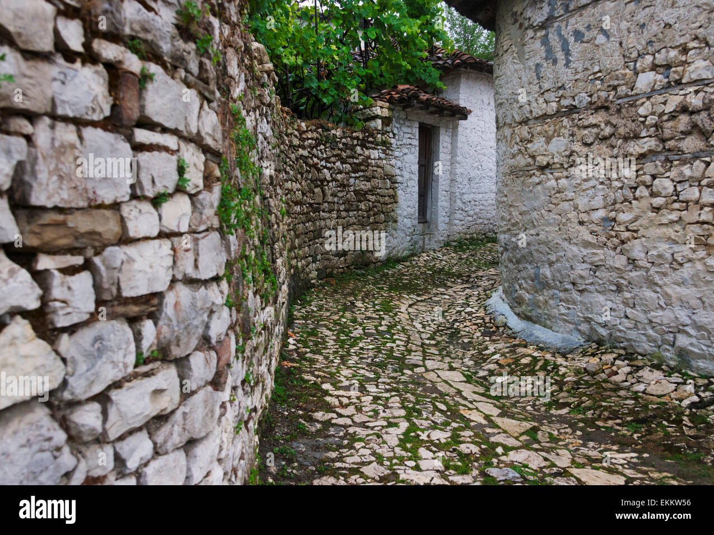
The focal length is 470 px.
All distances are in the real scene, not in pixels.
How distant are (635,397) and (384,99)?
7.16 meters

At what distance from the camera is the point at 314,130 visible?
7.52 m

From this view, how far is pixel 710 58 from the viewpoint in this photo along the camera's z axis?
11.3 feet

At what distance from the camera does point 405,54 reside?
9.81 metres

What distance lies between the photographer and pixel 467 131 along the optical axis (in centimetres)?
1118

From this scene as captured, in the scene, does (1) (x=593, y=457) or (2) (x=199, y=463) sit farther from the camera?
(1) (x=593, y=457)

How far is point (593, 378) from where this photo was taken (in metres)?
3.96

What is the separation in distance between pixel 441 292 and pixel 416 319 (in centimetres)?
156

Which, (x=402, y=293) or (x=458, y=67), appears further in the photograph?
(x=458, y=67)

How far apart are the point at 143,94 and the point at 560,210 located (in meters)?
4.06

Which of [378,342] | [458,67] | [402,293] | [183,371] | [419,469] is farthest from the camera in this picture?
[458,67]

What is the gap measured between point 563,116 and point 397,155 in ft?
17.0

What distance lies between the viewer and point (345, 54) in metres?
8.16

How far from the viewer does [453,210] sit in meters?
11.0

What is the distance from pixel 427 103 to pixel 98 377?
8818mm

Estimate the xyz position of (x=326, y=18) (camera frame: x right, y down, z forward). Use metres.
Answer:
(-0.56, -4.66, 8.70)

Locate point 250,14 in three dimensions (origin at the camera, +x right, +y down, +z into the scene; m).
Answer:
(-0.95, -2.27, 4.18)

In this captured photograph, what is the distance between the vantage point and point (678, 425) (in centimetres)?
324

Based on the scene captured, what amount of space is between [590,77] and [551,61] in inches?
19.6

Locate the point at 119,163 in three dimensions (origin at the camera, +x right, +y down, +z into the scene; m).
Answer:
(-0.75, -0.33, 1.46)

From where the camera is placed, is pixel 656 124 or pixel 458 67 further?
pixel 458 67

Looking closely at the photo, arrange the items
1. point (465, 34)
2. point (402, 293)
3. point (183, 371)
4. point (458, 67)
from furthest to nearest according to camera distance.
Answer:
point (465, 34), point (458, 67), point (402, 293), point (183, 371)

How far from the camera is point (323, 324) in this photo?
553 centimetres
